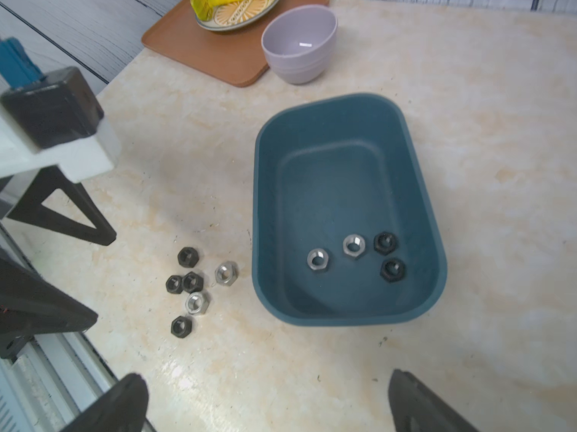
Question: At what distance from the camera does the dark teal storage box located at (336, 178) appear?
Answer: Roughly 329 mm

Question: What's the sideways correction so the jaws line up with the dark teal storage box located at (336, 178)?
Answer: Right 83 mm

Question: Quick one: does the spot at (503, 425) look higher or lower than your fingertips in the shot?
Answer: Lower

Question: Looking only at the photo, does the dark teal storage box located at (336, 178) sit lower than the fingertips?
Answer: No

